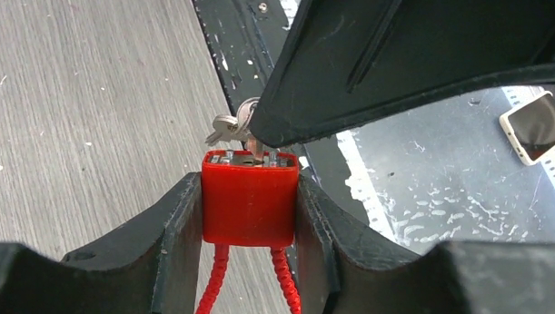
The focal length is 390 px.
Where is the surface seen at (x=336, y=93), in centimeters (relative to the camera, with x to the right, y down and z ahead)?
(1.7, -1.9, 11.8)

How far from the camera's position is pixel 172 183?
318mm

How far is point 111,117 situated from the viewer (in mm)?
309

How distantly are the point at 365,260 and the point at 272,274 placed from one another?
0.912 feet

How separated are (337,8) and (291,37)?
0.051 ft

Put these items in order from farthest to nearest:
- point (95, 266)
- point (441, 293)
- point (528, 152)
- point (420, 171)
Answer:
1. point (528, 152)
2. point (420, 171)
3. point (95, 266)
4. point (441, 293)

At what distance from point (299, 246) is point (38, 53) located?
0.285 metres

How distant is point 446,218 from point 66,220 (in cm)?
38.9

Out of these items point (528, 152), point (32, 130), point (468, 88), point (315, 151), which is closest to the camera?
point (468, 88)

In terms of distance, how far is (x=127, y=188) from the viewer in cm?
29.9

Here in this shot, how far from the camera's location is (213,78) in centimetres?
36.8

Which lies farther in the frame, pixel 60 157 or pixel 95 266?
pixel 60 157

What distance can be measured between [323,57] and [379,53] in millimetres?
16

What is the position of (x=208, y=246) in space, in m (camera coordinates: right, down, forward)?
(-0.056, 0.071, 0.316)

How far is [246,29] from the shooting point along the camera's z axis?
0.407 m

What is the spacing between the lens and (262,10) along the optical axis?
1.386 ft

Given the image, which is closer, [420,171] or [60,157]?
[60,157]

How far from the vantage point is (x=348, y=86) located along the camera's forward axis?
11.5 cm

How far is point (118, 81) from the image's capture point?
32.1 cm

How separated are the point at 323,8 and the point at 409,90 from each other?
0.111 feet

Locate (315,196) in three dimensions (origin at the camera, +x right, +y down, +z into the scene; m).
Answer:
(0.011, 0.012, 0.119)

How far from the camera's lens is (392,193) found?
0.430 metres

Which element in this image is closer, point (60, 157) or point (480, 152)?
point (60, 157)
